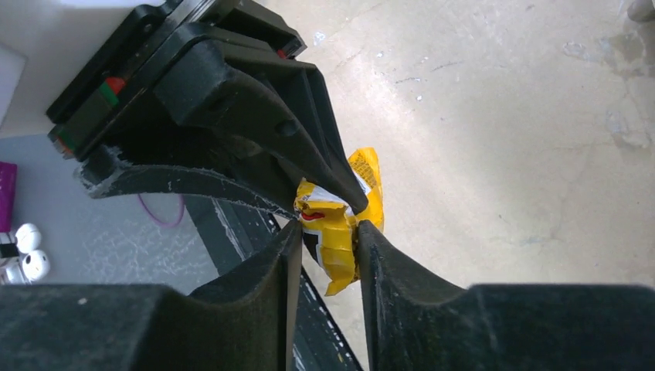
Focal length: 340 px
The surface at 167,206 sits 49.9 centimeters from the camera.
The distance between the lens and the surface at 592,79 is 31.5 centimeters.
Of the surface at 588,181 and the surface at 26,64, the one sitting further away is the surface at 588,181.
